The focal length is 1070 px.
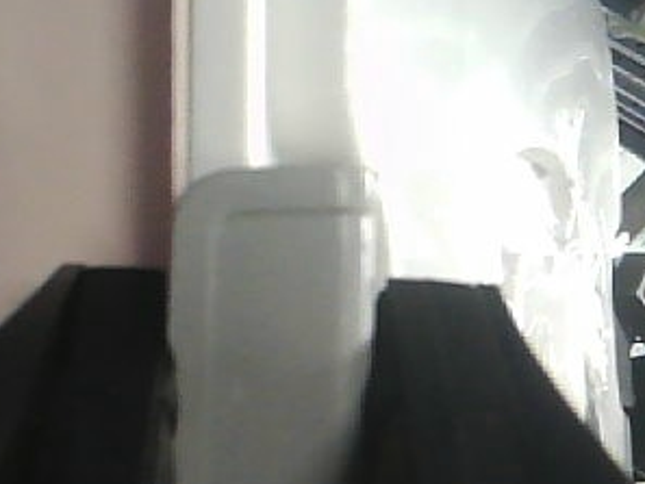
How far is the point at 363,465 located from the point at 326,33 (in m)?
0.042

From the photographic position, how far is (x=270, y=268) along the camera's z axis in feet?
0.332

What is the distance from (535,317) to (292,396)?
0.330ft

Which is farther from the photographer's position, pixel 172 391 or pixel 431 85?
pixel 431 85

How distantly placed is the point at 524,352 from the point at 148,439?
0.034 m

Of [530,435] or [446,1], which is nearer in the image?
[530,435]

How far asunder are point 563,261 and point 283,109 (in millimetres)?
119

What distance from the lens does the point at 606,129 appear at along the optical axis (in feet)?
0.865

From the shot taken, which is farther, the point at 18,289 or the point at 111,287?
the point at 18,289

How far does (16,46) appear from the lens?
13.3cm

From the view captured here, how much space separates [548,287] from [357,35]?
105 mm

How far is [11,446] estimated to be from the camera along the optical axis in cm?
7.9

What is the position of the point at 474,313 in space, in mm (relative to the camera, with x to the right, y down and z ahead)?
(14, 7, 103)

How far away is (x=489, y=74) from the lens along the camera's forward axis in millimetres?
174

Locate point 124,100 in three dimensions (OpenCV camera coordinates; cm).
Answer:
(-2.4, -1.7, 12.6)

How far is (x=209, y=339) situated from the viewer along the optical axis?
0.325 feet

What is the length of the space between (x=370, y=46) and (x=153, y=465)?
53 mm

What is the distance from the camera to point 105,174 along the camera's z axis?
12.8 centimetres

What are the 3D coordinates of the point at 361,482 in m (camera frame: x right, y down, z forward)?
(0.003, 0.021, 0.100)

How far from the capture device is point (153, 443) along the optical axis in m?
0.089

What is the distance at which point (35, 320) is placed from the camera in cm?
9.6
